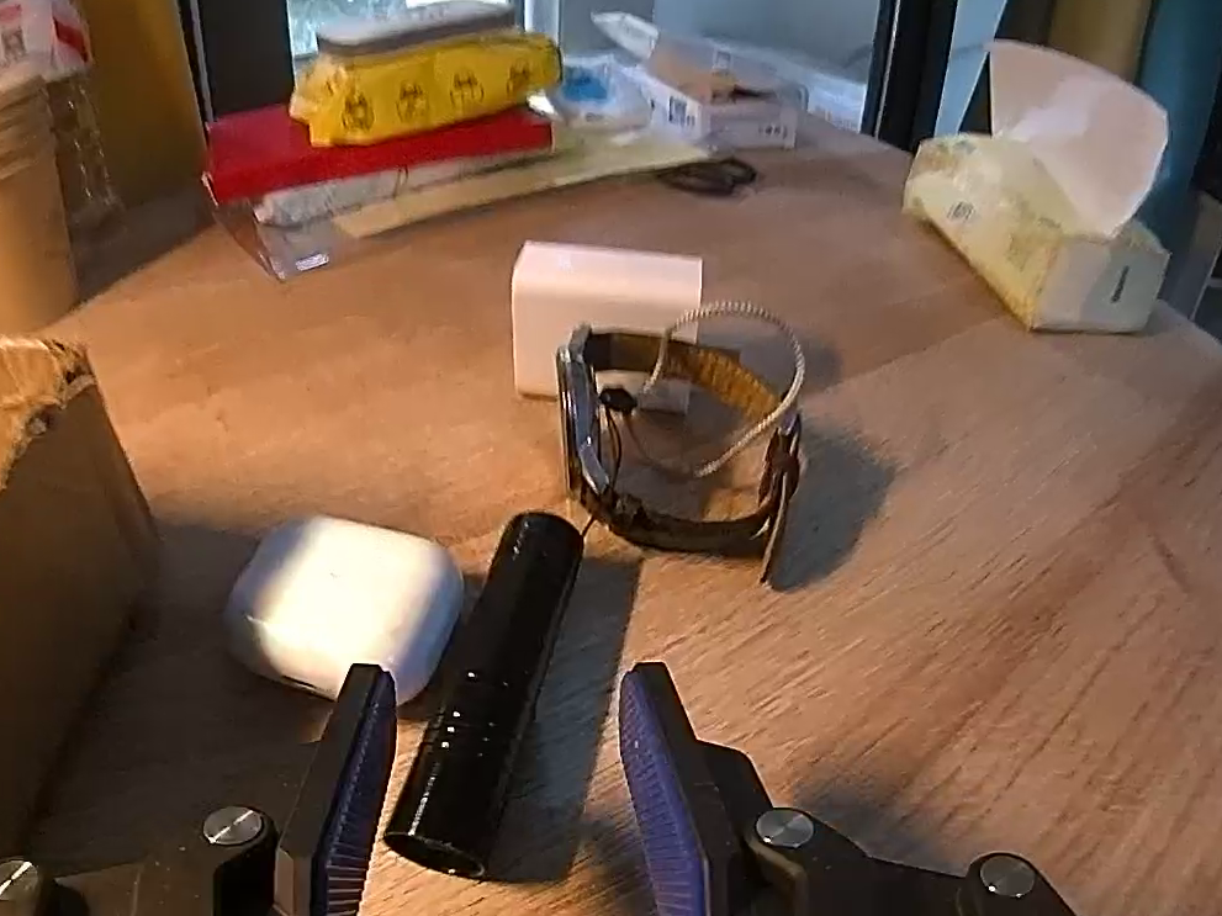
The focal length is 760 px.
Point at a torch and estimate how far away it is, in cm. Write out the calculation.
Position in the image: (500, 683)
Edges: (437, 675), (535, 705)
Apparent size = √((535 - 437)² + (705 - 675)²) = 102 px
Physical size ≈ 2.1 cm
Depth = focal length · physical size / apparent size = 760 · 2.1 / 102 = 15.6 cm
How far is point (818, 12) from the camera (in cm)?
181.2
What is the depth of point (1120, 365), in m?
0.256
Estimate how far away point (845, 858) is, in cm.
7.0
